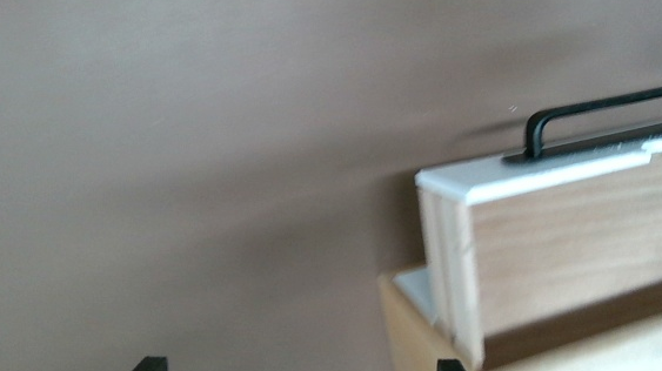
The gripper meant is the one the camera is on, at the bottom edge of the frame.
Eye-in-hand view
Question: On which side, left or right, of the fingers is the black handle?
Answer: right

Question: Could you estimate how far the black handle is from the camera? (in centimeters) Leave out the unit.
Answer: 34.3

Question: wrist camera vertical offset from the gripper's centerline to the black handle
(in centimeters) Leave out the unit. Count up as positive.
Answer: +9.8

